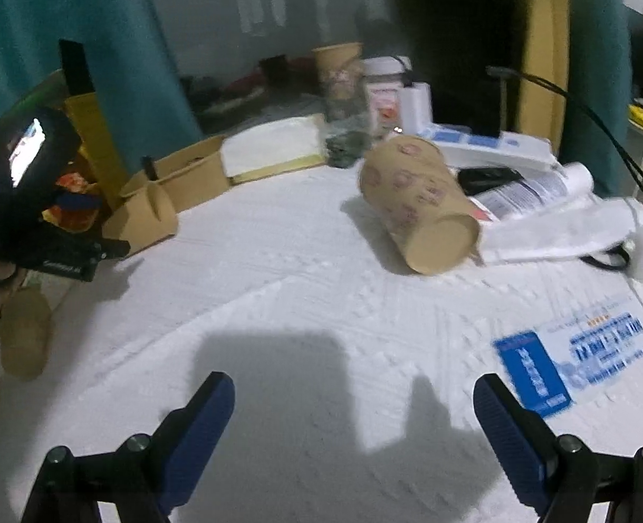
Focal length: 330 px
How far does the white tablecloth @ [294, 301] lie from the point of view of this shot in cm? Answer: 22.7 centimeters.
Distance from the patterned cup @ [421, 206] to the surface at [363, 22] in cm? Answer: 90.5 centimeters.
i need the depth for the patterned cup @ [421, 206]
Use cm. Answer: 18.4 centimeters.
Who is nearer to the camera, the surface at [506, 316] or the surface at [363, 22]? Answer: The surface at [506, 316].
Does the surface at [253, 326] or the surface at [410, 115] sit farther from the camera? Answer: The surface at [410, 115].
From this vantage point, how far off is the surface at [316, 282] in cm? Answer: 23.6 centimeters.
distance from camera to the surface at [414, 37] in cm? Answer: 81.2 centimeters.
